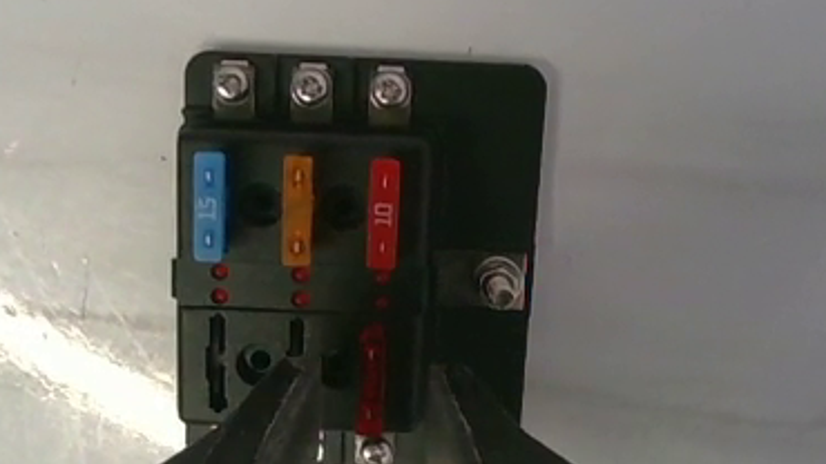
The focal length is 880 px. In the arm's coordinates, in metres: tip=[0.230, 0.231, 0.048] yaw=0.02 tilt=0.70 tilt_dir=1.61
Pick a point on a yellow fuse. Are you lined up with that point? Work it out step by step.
Yellow fuse: at (295, 166)
Going straight down, the gripper lands at: (360, 351)
Gap right in the image ≈ -0.011 m
Gap up in the image ≈ 0.035 m
Image right, in the arm's axes = (cos(yaw), sin(yaw)) = (cos(0.02), sin(0.02)) = (1.000, 0.020)
Image up, in the arm's axes = (-sin(yaw), cos(yaw)) = (-0.020, 1.000)
Move = gap right × image right + gap up × image up = -0.011 × (1.000, 0.020) + 0.035 × (-0.020, 1.000) = (-0.012, 0.035) m
Goal = tip + move = (0.230, 0.231) + (-0.012, 0.035) = (0.218, 0.266) m
Distance to move = √((-0.012)² + 0.035²) = 0.037 m
Lined up (within 0.02 m)? 0.037 ≥ 0.02, so no
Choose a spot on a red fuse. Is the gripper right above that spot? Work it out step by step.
Red fuse: at (385, 199)
Going straight down, the gripper lands at: (360, 351)
Gap right in the image ≈ 0.006 m
Gap up in the image ≈ 0.029 m
Image right, in the arm's axes = (cos(yaw), sin(yaw)) = (cos(0.02), sin(0.02)) = (1.000, 0.020)
Image up, in the arm's axes = (-sin(yaw), cos(yaw)) = (-0.020, 1.000)
Move = gap right × image right + gap up × image up = 0.006 × (1.000, 0.020) + 0.029 × (-0.020, 1.000) = (0.005, 0.029) m
Goal = tip + move = (0.230, 0.231) + (0.005, 0.029) = (0.235, 0.260) m
Distance to move = √(0.005² + 0.029²) = 0.029 m
Lined up (within 0.02 m)? 0.029 ≥ 0.02, so no
